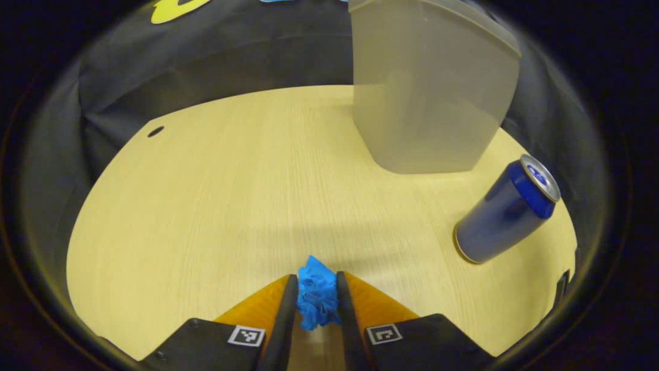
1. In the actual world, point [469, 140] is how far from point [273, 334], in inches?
11.3
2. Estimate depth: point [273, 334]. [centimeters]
6.1
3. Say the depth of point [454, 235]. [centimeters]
17.8
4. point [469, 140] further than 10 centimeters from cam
Yes.
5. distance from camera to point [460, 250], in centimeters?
16.4
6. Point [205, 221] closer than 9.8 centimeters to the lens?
No.
